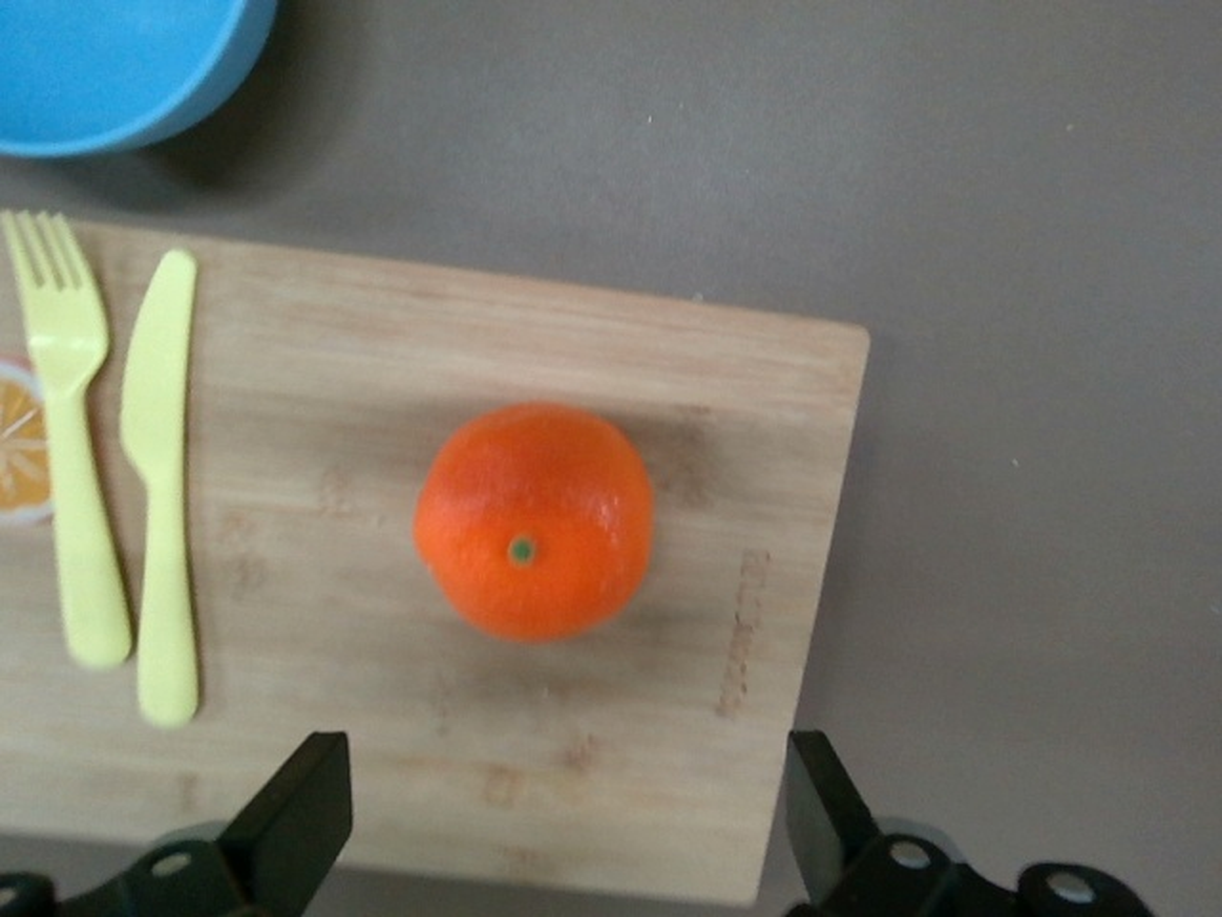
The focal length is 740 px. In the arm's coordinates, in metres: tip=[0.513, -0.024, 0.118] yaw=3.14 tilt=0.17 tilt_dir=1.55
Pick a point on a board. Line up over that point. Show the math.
Board: pixel (430, 746)
Going straight down, the gripper lands at: (582, 627)
Offset right in the image ≈ -0.064 m
Offset up in the image ≈ -0.075 m
Image right, in the arm's axes = (cos(yaw), sin(yaw)) = (cos(3.14), sin(3.14)) = (-1.000, 0.002)
Image up, in the arm's axes = (-sin(yaw), cos(yaw)) = (-0.002, -1.000)
Move = offset right × image right + offset up × image up = -0.064 × (-1.000, 0.002) + (-0.075) × (-0.002, -1.000) = (0.064, 0.075) m
New position = tip + move = (0.513, -0.024) + (0.064, 0.075) = (0.577, 0.051) m
Distance to move = √(0.064² + 0.075²) = 0.099 m
Lined up before moving (within 0.02 m)? 0.099 ≥ 0.02, so no
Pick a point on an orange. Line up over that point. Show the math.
Orange: pixel (537, 520)
Going straight down, the gripper lands at: (582, 627)
Offset right in the image ≈ -0.011 m
Offset up in the image ≈ 0.035 m
Image right, in the arm's axes = (cos(yaw), sin(yaw)) = (cos(3.14), sin(3.14)) = (-1.000, 0.002)
Image up, in the arm's axes = (-sin(yaw), cos(yaw)) = (-0.002, -1.000)
Move = offset right × image right + offset up × image up = -0.011 × (-1.000, 0.002) + 0.035 × (-0.002, -1.000) = (0.011, -0.035) m
New position = tip + move = (0.513, -0.024) + (0.011, -0.035) = (0.524, -0.059) m
Distance to move = √(0.011² + (-0.035)²) = 0.037 m
Lined up before moving (within 0.02 m)? 0.037 ≥ 0.02, so no
